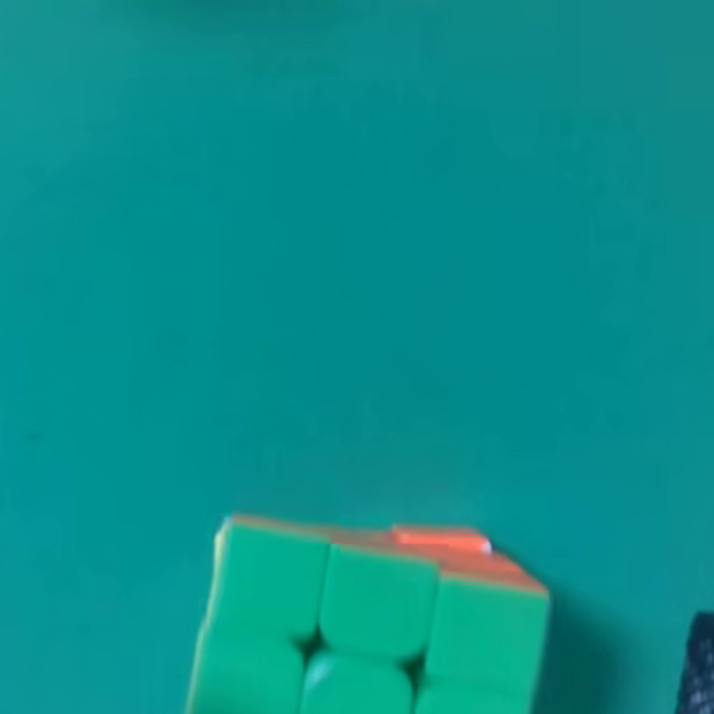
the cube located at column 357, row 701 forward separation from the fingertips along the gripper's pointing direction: 0.037 m
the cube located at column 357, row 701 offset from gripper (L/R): Right: 0.019 m
